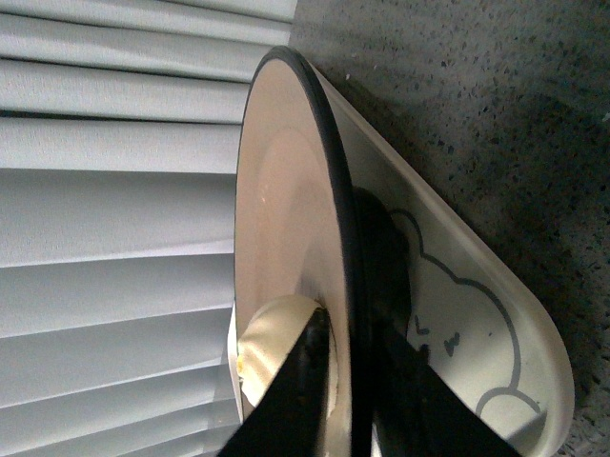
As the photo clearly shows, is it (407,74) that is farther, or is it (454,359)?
(407,74)

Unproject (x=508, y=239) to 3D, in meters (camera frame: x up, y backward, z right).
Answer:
(-0.002, -0.122, 0.065)

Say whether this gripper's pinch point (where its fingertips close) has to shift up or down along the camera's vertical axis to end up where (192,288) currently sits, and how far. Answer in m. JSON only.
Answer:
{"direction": "down", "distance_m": 0.050}

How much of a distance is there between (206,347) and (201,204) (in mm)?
294

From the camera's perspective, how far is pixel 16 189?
0.342 metres

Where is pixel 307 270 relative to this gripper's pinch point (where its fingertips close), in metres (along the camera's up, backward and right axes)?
(0.006, -0.070, -0.007)

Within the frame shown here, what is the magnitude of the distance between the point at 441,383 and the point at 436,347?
0.085 m

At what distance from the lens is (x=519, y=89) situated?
11.6cm

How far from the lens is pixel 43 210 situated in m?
0.354

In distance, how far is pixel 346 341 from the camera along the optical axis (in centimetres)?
8.1

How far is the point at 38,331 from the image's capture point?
1.410 feet

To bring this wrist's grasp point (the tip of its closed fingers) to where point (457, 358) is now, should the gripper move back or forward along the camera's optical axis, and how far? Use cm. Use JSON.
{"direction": "forward", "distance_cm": 3.6}

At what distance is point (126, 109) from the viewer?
0.311 meters

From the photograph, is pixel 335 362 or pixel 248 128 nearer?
pixel 335 362

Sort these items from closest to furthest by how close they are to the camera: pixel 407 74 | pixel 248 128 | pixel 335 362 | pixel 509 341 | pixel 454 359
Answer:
1. pixel 335 362
2. pixel 509 341
3. pixel 454 359
4. pixel 407 74
5. pixel 248 128

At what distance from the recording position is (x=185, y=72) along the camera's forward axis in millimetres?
311

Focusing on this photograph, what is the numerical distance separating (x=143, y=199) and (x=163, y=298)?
15.3cm

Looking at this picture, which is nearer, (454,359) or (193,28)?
(454,359)

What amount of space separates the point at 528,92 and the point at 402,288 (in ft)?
0.281

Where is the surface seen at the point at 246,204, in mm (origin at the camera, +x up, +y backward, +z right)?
(19, -245, -38)

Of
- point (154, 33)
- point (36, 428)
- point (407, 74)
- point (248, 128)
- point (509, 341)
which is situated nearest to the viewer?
point (509, 341)

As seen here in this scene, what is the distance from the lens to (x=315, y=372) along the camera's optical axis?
73 mm

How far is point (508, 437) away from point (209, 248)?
1.227 feet

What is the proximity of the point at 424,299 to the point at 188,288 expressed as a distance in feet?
1.313

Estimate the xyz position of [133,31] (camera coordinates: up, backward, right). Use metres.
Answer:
(0.150, -0.280, -0.128)

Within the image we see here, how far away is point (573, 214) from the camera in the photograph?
103mm

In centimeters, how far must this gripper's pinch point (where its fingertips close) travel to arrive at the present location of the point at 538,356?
6.0
